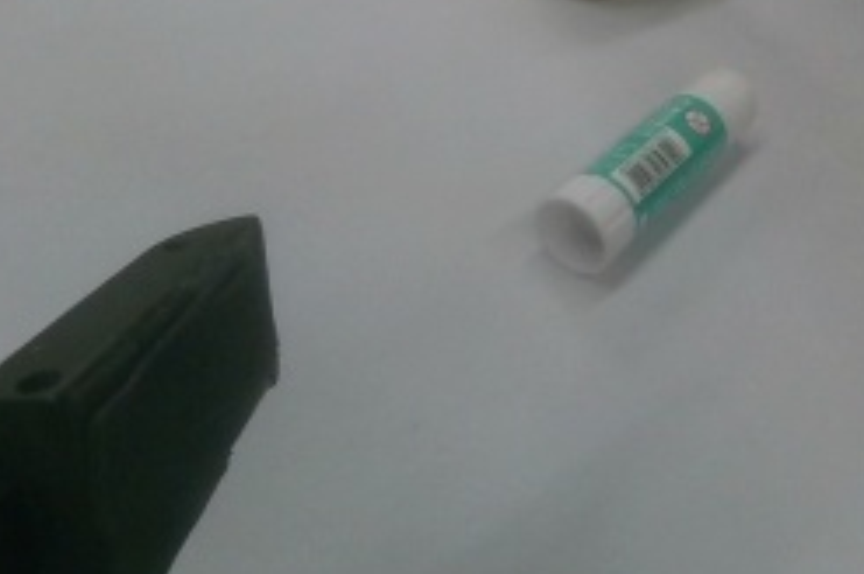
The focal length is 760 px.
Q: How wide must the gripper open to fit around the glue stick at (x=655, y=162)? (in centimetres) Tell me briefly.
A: I'd estimate 2.3 cm.
